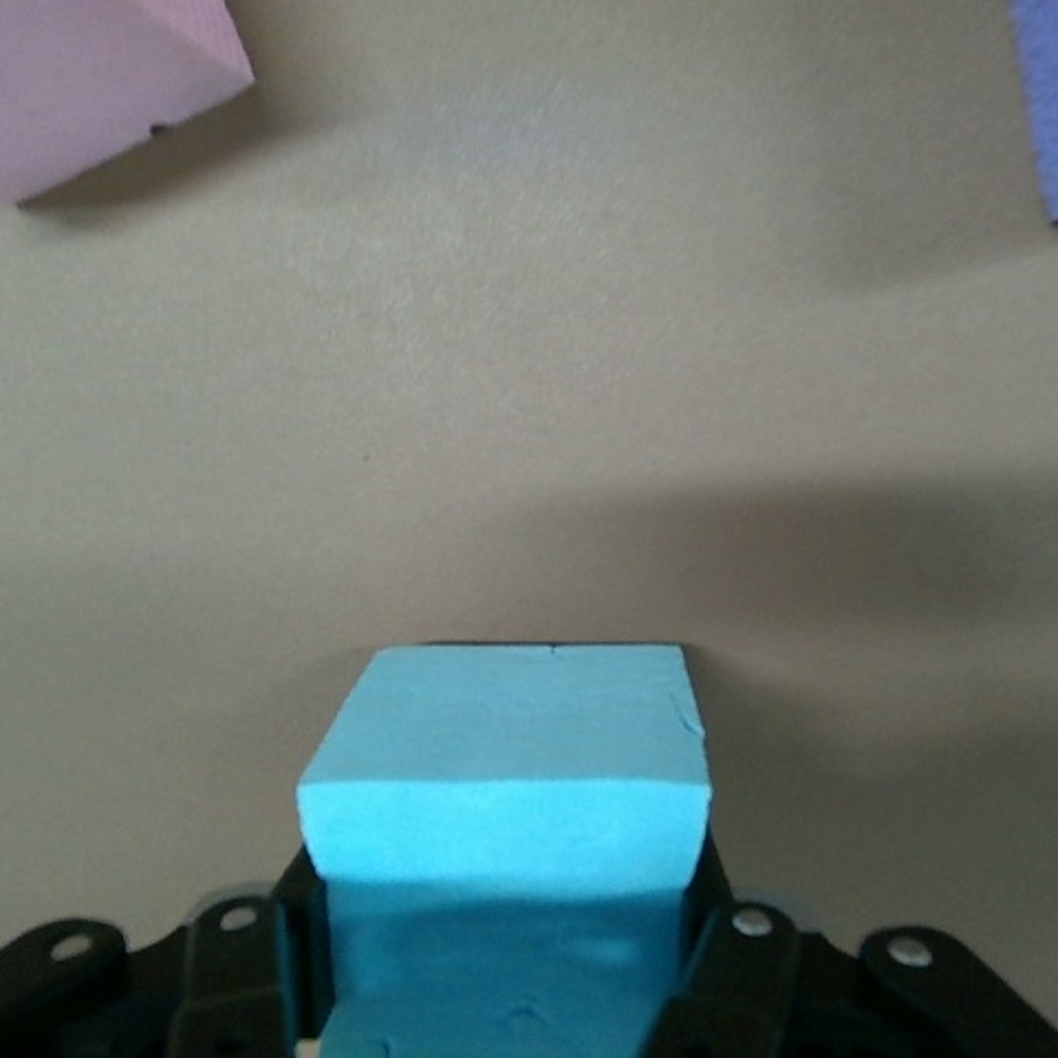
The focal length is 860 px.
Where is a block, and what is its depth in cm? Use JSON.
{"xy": [508, 799], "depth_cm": 12.1}
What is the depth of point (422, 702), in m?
0.15
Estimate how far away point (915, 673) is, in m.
0.18
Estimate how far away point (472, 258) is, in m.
0.18
